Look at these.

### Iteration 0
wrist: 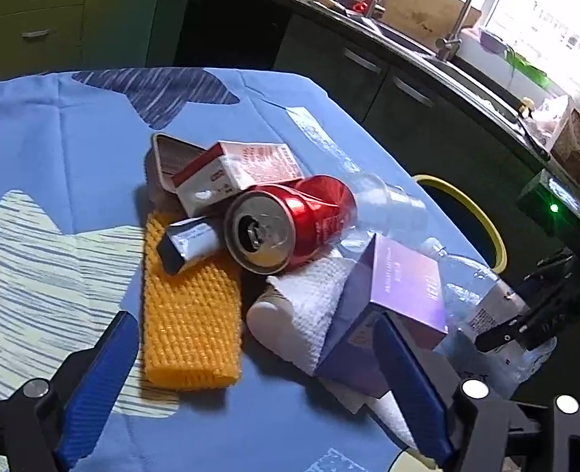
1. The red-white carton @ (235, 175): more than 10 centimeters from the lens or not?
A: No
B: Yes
B
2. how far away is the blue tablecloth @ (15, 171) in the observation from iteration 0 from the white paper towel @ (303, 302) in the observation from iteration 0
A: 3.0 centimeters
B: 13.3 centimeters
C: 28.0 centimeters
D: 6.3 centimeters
C

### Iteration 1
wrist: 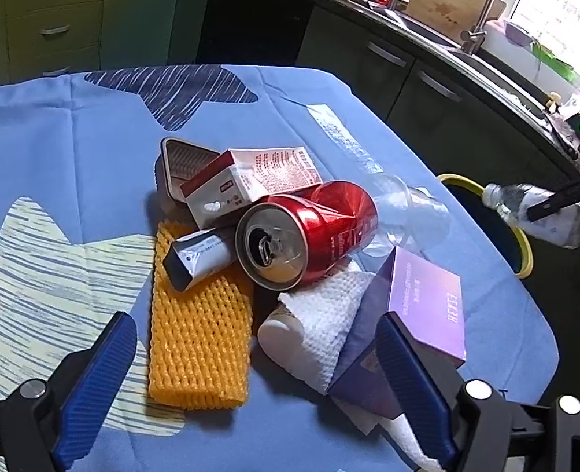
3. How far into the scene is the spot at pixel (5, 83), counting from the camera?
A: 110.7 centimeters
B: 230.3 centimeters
A
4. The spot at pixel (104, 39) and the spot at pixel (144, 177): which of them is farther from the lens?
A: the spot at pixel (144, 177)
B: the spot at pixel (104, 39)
B

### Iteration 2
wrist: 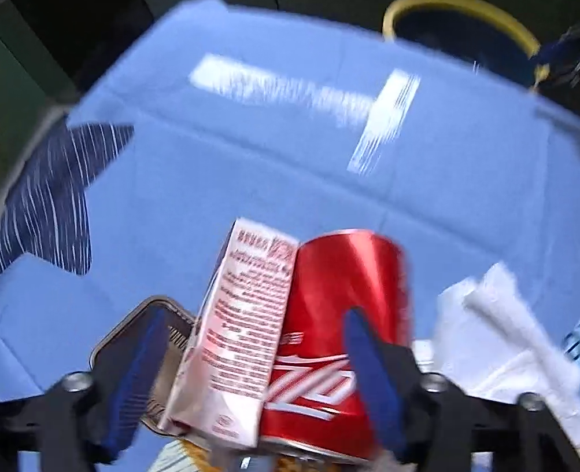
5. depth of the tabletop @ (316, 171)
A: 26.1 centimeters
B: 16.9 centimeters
A
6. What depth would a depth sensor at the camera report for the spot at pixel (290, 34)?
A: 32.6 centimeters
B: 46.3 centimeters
A

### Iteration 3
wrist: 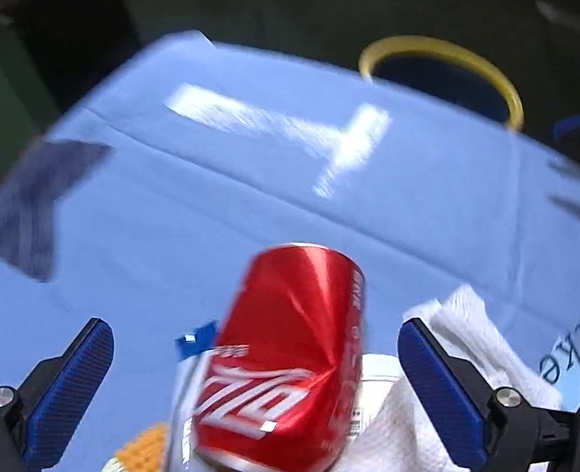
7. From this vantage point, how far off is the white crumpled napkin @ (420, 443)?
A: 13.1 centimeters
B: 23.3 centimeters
A
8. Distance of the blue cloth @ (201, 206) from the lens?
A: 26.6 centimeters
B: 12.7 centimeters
A
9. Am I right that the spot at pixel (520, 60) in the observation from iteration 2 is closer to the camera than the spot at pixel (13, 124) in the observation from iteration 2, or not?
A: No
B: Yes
B
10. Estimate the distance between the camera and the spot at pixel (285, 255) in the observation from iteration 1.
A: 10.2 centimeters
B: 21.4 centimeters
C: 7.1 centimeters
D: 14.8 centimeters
B
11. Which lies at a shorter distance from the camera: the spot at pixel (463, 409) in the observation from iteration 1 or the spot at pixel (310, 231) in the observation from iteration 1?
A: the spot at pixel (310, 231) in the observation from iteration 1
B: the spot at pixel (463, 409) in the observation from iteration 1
B
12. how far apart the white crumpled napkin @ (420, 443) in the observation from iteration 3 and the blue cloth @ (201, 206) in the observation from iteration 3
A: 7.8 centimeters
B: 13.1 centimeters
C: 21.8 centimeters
C
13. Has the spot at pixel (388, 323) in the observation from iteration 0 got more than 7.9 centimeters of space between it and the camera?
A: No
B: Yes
B
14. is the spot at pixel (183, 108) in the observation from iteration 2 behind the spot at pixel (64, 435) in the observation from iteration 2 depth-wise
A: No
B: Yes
B
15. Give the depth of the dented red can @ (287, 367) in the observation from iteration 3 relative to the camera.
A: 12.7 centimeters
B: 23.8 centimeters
A
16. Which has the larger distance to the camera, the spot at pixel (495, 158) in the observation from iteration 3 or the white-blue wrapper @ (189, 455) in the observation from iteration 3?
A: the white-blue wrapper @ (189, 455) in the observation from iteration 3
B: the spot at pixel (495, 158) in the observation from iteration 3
B
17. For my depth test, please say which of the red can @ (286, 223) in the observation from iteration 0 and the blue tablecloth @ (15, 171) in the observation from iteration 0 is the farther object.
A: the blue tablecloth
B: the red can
A
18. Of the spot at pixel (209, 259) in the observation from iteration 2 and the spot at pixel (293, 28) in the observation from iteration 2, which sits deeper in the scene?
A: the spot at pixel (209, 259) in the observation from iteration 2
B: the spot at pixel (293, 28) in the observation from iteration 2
B
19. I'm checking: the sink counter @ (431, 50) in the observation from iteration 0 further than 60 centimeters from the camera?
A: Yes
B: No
A
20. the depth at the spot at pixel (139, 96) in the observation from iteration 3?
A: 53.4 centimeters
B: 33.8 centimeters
B
